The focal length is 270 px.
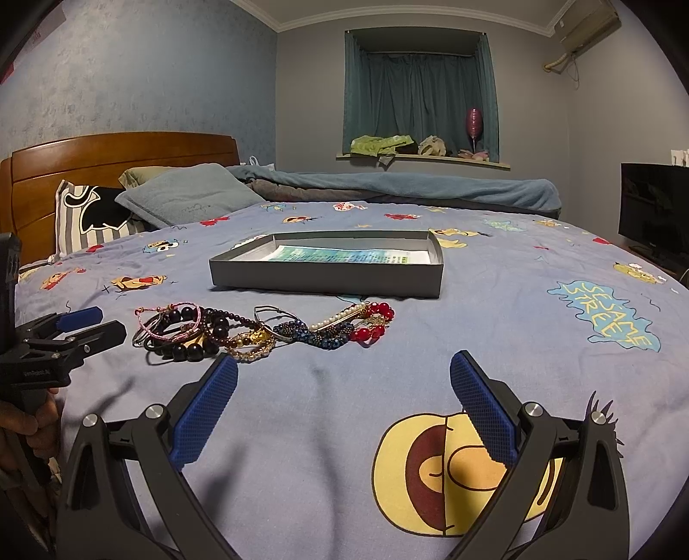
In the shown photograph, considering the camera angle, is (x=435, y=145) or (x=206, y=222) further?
(x=435, y=145)

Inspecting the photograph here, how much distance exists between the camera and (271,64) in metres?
2.004

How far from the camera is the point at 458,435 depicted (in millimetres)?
114

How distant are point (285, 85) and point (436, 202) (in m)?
2.197

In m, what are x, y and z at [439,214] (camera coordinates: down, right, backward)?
(-0.251, 0.359, -0.903)

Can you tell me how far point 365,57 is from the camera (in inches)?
87.34

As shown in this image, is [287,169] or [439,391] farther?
[287,169]

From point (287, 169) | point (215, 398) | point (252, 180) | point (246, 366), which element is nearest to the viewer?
point (215, 398)

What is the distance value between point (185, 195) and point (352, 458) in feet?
3.751

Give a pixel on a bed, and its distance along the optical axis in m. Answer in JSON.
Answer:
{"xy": [495, 309], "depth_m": 0.227}

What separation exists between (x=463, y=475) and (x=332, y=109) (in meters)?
2.735

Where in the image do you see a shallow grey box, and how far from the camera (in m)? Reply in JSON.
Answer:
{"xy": [328, 277], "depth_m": 0.287}

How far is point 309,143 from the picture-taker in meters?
2.368

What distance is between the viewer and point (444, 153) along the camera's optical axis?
2215mm

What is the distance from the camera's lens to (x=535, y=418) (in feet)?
0.184

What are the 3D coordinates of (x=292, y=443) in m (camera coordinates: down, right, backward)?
(0.084, -0.026, -0.119)

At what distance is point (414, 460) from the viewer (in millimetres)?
104

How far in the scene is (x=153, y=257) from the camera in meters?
0.494

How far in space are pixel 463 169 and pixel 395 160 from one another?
0.635 m
